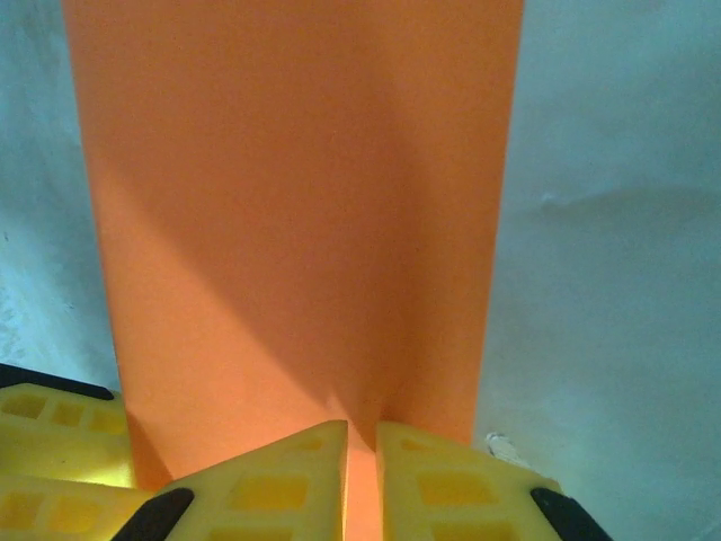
- In camera terms, does the TCP go up or down to point at the orange sheet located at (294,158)?
(a) down
(b) up
- (b)
- Based on this wrist cam shot, is the orange sheet left of where the TCP is now?
(a) Yes
(b) No
- (a)
- How far must I push the gripper forward so the fingertips line up with the orange sheet?
- 1.1 cm
